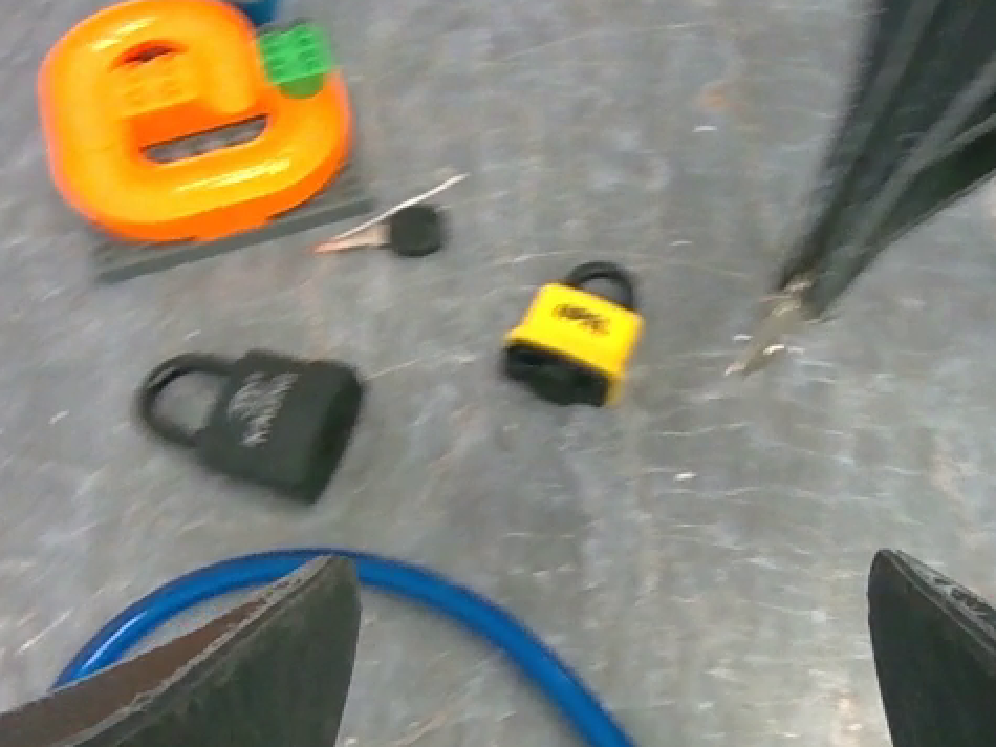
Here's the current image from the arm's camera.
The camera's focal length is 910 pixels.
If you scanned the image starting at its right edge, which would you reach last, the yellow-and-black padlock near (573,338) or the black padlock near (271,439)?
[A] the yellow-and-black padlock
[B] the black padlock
[B] the black padlock

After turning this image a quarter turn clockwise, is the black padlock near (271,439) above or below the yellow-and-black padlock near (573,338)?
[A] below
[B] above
[B] above

